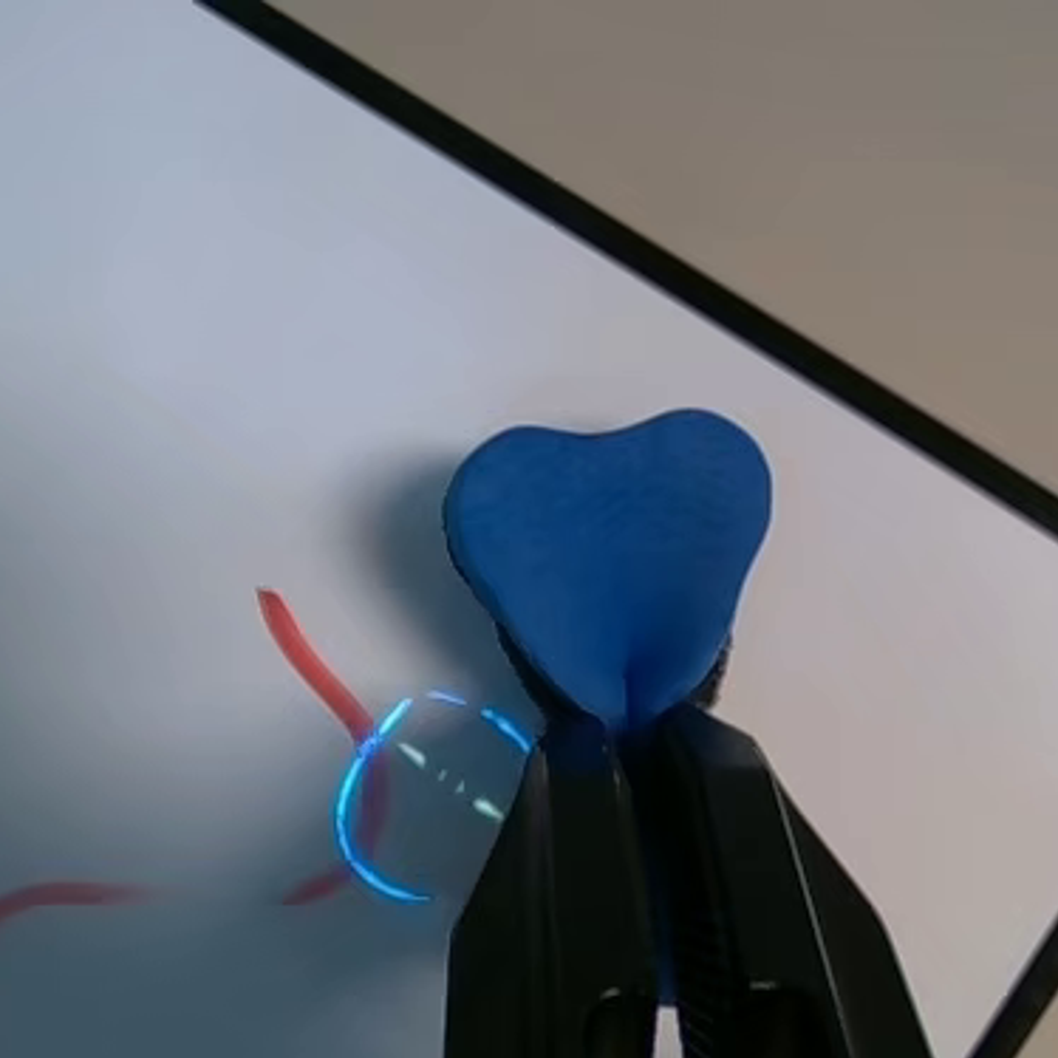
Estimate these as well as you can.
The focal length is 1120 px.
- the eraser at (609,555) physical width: 3.5 cm.
